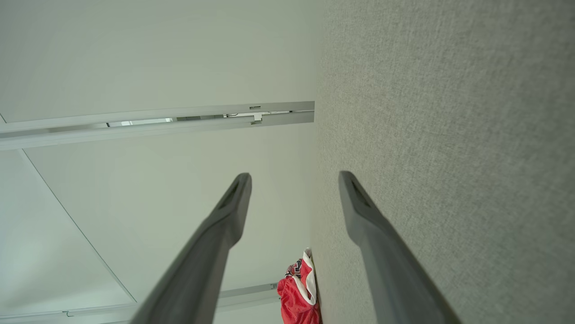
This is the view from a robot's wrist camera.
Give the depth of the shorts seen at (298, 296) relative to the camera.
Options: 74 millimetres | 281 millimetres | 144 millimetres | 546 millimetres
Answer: 546 millimetres
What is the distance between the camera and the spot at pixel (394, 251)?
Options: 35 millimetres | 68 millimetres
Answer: 68 millimetres
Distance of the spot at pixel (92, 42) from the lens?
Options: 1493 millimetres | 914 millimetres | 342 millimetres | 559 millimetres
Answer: 559 millimetres
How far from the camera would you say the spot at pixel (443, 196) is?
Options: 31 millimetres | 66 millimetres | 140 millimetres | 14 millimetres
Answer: 140 millimetres
